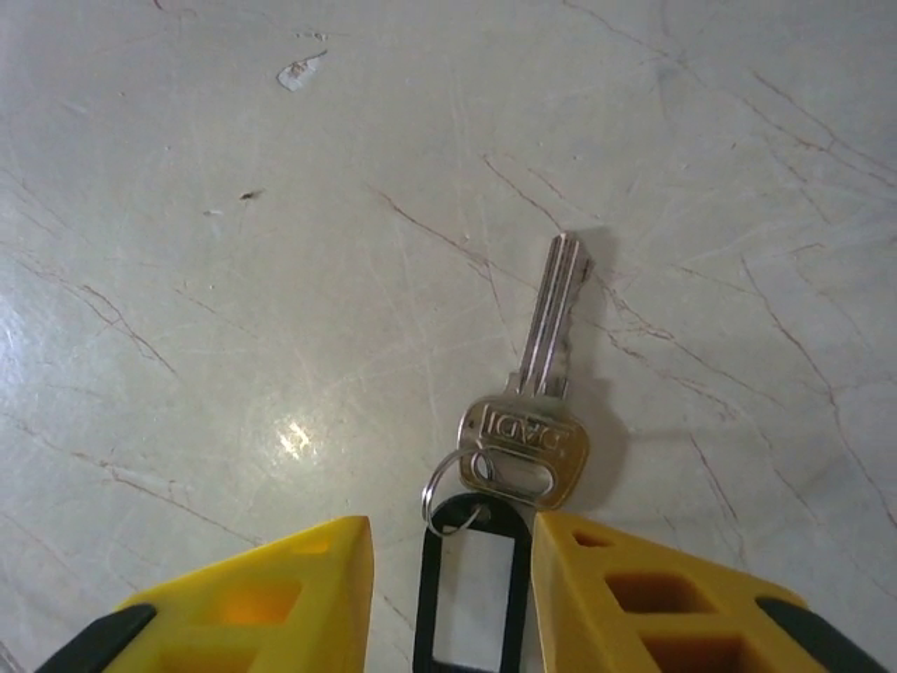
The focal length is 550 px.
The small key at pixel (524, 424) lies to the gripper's right.
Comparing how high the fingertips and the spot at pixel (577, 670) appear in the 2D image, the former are higher.
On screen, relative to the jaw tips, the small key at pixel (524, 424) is higher.
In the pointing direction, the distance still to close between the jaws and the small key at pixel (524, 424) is 21 mm.
